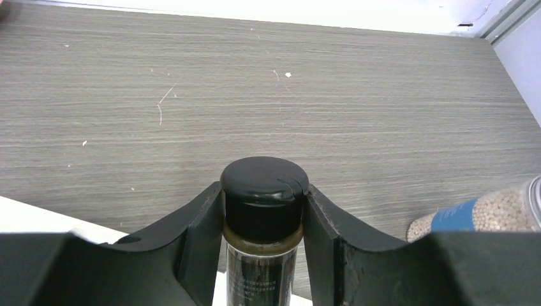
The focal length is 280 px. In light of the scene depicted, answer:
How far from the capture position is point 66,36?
0.351m

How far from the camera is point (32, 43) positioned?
13.30 inches

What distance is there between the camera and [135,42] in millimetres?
364

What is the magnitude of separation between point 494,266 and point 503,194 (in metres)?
0.243

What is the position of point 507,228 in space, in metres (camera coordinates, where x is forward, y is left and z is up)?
(0.202, -0.178, -0.053)

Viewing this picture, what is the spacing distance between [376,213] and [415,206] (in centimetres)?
5.2

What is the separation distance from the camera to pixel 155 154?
30.2cm

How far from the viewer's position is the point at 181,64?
0.361m

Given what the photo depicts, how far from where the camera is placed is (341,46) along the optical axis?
16.79 inches

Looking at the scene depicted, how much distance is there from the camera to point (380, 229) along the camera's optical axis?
30.7 centimetres

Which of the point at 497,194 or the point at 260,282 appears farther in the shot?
the point at 497,194

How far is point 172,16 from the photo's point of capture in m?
0.397

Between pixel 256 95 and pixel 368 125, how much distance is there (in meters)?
0.154

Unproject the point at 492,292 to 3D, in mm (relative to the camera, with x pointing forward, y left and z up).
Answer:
(29, -24, -15)

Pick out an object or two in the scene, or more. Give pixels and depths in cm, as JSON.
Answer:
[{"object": "small dark bottle", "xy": [263, 191], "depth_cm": 11.6}]

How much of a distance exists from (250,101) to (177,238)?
11.57 inches

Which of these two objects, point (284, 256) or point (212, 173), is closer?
point (284, 256)

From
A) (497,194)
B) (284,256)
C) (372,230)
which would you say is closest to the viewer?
(372,230)
